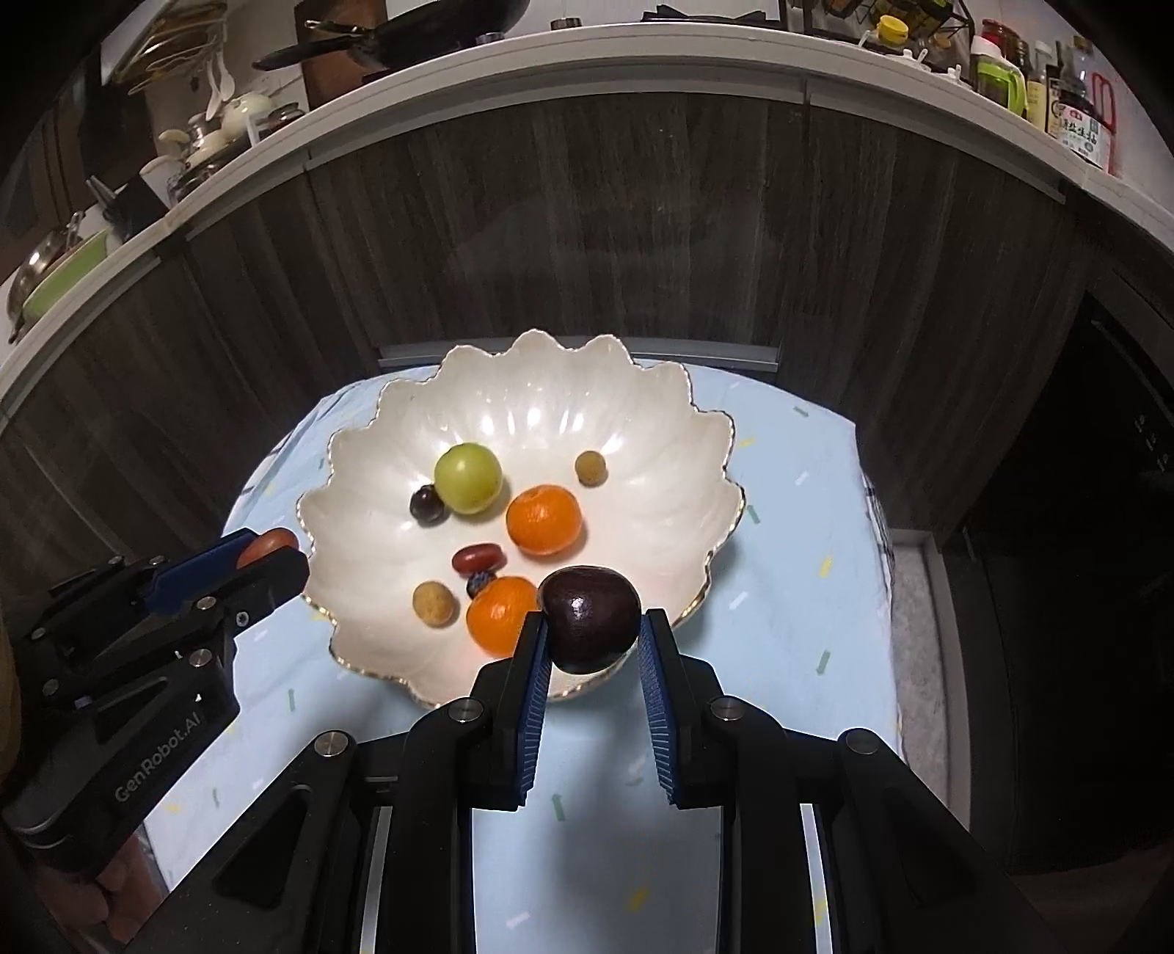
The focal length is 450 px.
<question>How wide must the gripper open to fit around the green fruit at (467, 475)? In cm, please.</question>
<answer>4.7</answer>
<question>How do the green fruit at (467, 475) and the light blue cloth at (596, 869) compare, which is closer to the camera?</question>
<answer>light blue cloth</answer>
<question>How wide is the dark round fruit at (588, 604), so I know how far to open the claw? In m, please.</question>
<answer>0.025</answer>
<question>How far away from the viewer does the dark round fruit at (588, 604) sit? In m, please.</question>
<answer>0.114</answer>
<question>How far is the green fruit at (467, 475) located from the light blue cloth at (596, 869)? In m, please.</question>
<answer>0.251</answer>
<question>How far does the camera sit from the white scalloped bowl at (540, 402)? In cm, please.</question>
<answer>35.6</answer>
